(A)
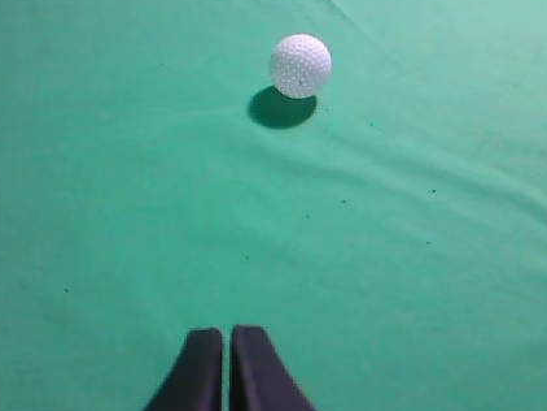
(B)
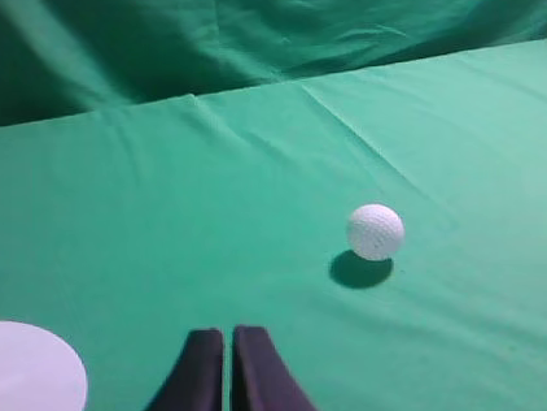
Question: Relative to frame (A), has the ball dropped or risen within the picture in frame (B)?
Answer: dropped

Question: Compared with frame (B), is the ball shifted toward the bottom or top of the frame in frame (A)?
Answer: top

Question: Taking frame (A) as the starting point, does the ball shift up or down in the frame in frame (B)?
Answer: down

